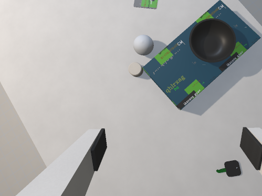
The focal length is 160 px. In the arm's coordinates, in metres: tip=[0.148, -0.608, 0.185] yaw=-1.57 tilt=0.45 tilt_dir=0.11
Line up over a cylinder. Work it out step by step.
Cylinder: pixel (135, 69)
Spot straight below the gripper: (167, 111)
Error right in the image ≈ -0.064 m
Error up in the image ≈ 0.085 m
Image right, in the arm's axes = (cos(yaw), sin(yaw)) = (cos(-1.57), sin(-1.57)) = (0.001, -1.000)
Image up, in the arm's axes = (-sin(yaw), cos(yaw)) = (1.000, 0.001)
Move = error right * image right + error up * image up = -0.064 * (0.001, -1.000) + 0.085 * (1.000, 0.001) = (0.085, 0.064) m
Goal = tip + move = (0.148, -0.608) + (0.085, 0.064) = (0.233, -0.544) m
Length of the move = sqrt(0.085^2 + 0.064^2) = 0.106 m
Lined up before the move (within 0.02 m)? 0.106 >= 0.02, so no
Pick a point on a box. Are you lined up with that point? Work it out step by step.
Box: pixel (189, 70)
Spot straight below the gripper: (167, 111)
Error right in the image ≈ 0.042 m
Error up in the image ≈ 0.079 m
Image right, in the arm's axes = (cos(yaw), sin(yaw)) = (cos(-1.57), sin(-1.57)) = (0.001, -1.000)
Image up, in the arm's axes = (-sin(yaw), cos(yaw)) = (1.000, 0.001)
Move = error right * image right + error up * image up = 0.042 * (0.001, -1.000) + 0.079 * (1.000, 0.001) = (0.079, -0.042) m
Goal = tip + move = (0.148, -0.608) + (0.079, -0.042) = (0.227, -0.650) m
Length of the move = sqrt(0.079^2 + (-0.042)^2) = 0.089 m
Lined up (within 0.02 m)? 0.089 >= 0.02, so no
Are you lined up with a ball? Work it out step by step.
Ball: pixel (143, 45)
Spot straight below the gripper: (167, 111)
Error right in the image ≈ -0.046 m
Error up in the image ≈ 0.130 m
Image right, in the arm's axes = (cos(yaw), sin(yaw)) = (cos(-1.57), sin(-1.57)) = (0.001, -1.000)
Image up, in the arm's axes = (-sin(yaw), cos(yaw)) = (1.000, 0.001)
Move = error right * image right + error up * image up = -0.046 * (0.001, -1.000) + 0.130 * (1.000, 0.001) = (0.130, 0.046) m
Goal = tip + move = (0.148, -0.608) + (0.130, 0.046) = (0.278, -0.562) m
Length of the move = sqrt(0.130^2 + 0.046^2) = 0.138 m
Lined up (within 0.02 m)? 0.138 >= 0.02, so no
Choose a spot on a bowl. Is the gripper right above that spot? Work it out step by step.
Bowl: pixel (212, 40)
Spot straight below the gripper: (167, 111)
Error right in the image ≈ 0.086 m
Error up in the image ≈ 0.135 m
Image right, in the arm's axes = (cos(yaw), sin(yaw)) = (cos(-1.57), sin(-1.57)) = (0.001, -1.000)
Image up, in the arm's axes = (-sin(yaw), cos(yaw)) = (1.000, 0.001)
Move = error right * image right + error up * image up = 0.086 * (0.001, -1.000) + 0.135 * (1.000, 0.001) = (0.135, -0.086) m
Goal = tip + move = (0.148, -0.608) + (0.135, -0.086) = (0.283, -0.694) m
Length of the move = sqrt(0.135^2 + (-0.086)^2) = 0.160 m
Lined up (within 0.02 m)? 0.160 >= 0.02, so no
